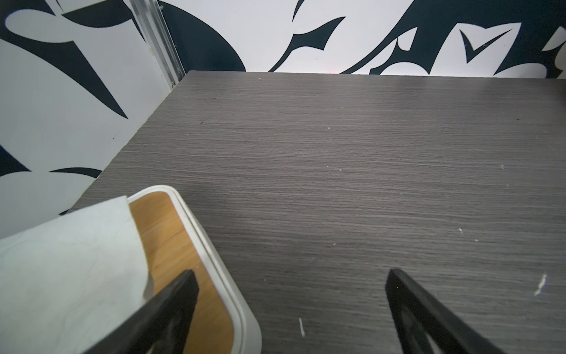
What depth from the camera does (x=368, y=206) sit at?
20.0 centimetres

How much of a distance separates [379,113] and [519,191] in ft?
0.567

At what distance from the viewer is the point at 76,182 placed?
0.271m

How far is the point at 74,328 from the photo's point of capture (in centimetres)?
9.2

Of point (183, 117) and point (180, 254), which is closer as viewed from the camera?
point (180, 254)

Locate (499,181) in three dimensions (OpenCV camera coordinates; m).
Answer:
(0.228, 0.013, 0.215)

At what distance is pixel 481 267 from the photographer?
0.529 feet

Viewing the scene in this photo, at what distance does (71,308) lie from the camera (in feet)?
0.305

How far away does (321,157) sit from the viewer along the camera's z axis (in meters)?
0.245

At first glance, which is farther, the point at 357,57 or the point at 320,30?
the point at 357,57

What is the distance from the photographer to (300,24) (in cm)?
36.8

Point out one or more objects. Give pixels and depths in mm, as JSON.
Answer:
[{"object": "white tray", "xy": [220, 274], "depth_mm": 106}]

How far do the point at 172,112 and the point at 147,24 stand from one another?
18.9cm

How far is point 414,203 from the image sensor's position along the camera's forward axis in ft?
0.658

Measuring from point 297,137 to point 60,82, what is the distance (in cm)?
31.0

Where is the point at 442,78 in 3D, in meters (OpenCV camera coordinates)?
(0.281, -0.156, 0.364)

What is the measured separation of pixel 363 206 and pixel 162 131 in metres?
0.286

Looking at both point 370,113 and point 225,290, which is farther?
point 370,113
